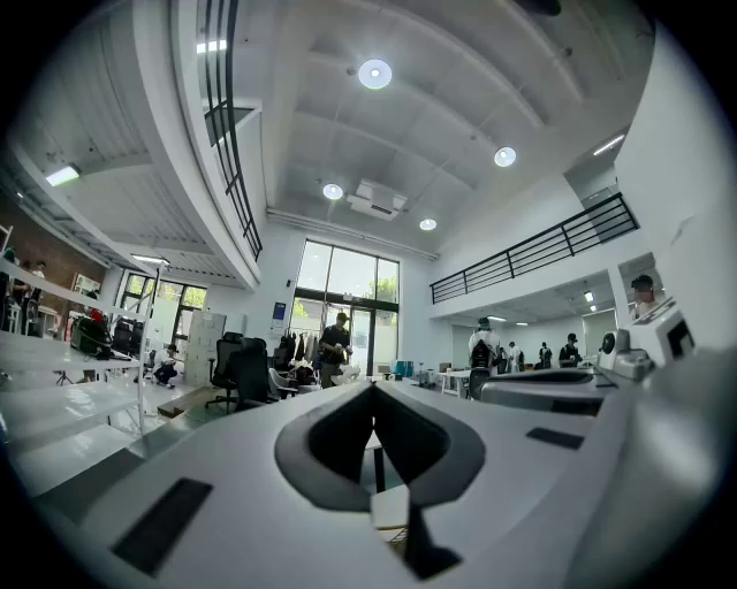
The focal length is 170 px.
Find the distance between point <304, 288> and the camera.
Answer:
Measured from the camera, point <304, 288> is 500cm away.
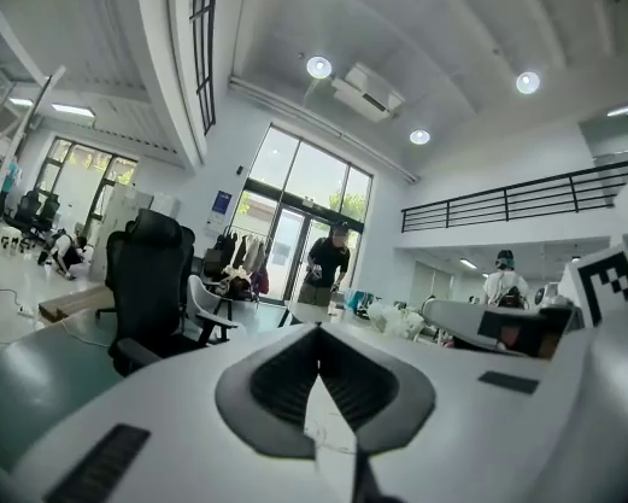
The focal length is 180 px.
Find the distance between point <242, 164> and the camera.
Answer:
Measured from the camera, point <242, 164> is 365cm away.
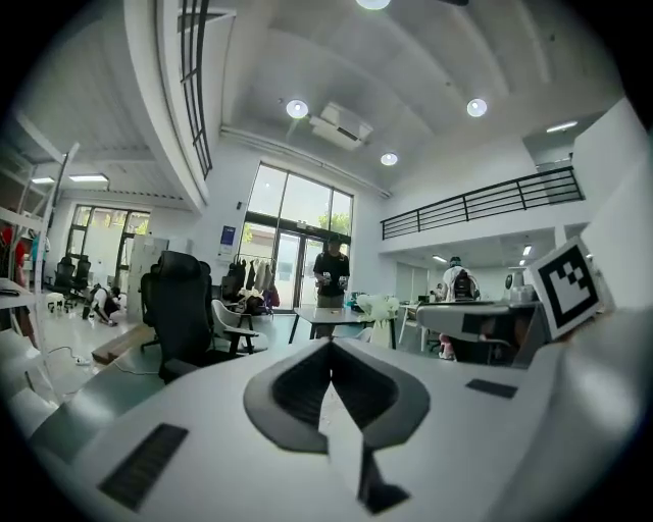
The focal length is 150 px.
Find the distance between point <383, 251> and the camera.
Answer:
Measured from the camera, point <383, 251> is 551cm away.
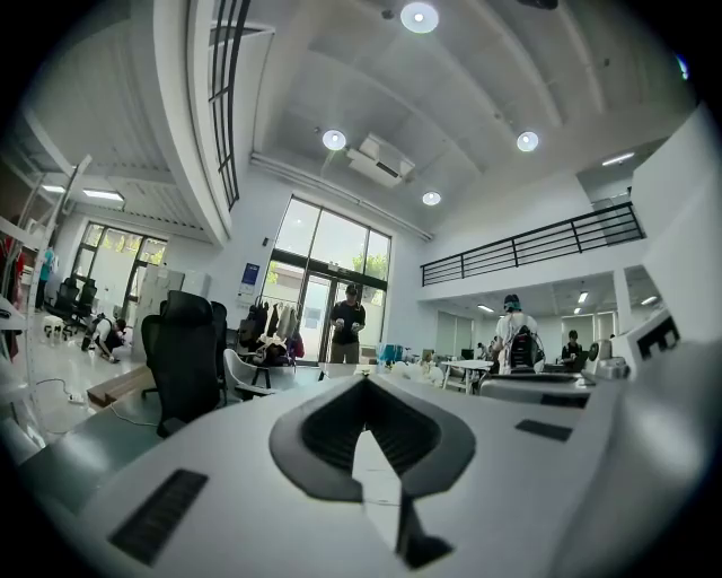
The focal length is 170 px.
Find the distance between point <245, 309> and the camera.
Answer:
Measured from the camera, point <245, 309> is 315cm away.
